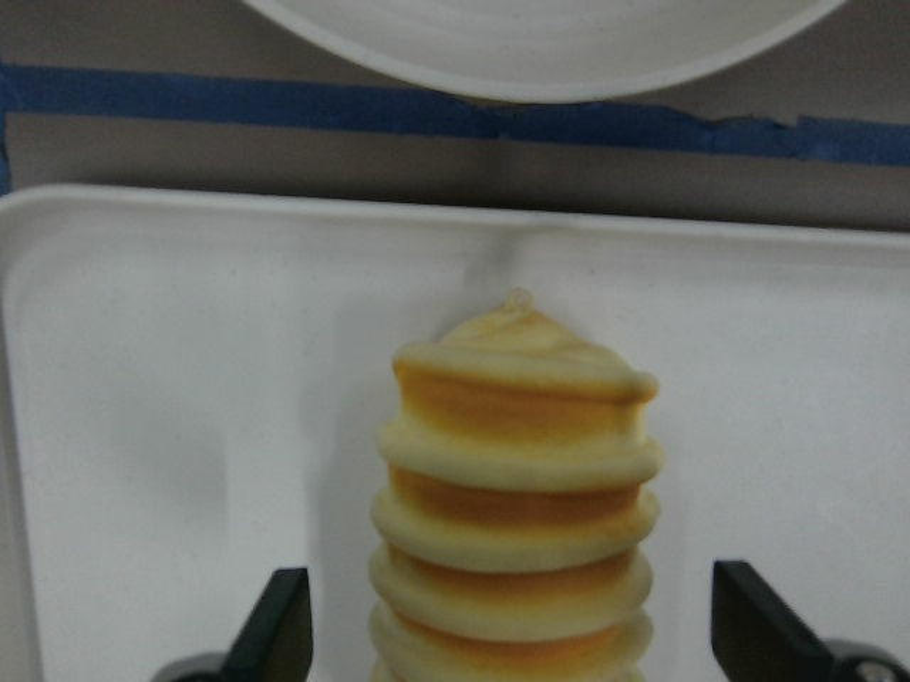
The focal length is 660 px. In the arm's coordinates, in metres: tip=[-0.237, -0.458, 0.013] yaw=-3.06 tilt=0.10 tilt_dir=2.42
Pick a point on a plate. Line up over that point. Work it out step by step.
Plate: pixel (514, 50)
Going straight down, the gripper lands at: (506, 578)
Offset right in the image ≈ 0.003 m
Offset up in the image ≈ 0.120 m
Image right, in the arm's axes = (cos(yaw), sin(yaw)) = (cos(-3.06), sin(-3.06)) = (-0.997, -0.082)
Image up, in the arm's axes = (-sin(yaw), cos(yaw)) = (0.082, -0.997)
Move = offset right × image right + offset up × image up = 0.003 × (-0.997, -0.082) + 0.120 × (0.082, -0.997) = (0.007, -0.120) m
Target = tip + move = (-0.237, -0.458) + (0.007, -0.120) = (-0.230, -0.578) m
Distance to move = √(0.007² + (-0.120)²) = 0.120 m
Lined up already (within 0.02 m)? 0.120 ≥ 0.02, so no
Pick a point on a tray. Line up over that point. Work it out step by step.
Tray: pixel (201, 341)
Going straight down, the gripper lands at: (506, 578)
Offset right in the image ≈ -0.072 m
Offset up in the image ≈ 0.058 m
Image right, in the arm's axes = (cos(yaw), sin(yaw)) = (cos(-3.06), sin(-3.06)) = (-0.997, -0.082)
Image up, in the arm's axes = (-sin(yaw), cos(yaw)) = (0.082, -0.997)
Move = offset right × image right + offset up × image up = -0.072 × (-0.997, -0.082) + 0.058 × (0.082, -0.997) = (0.077, -0.052) m
Target = tip + move = (-0.237, -0.458) + (0.077, -0.052) = (-0.160, -0.510) m
Distance to move = √(0.077² + (-0.052)²) = 0.093 m
Lined up already (within 0.02 m)? 0.093 ≥ 0.02, so no
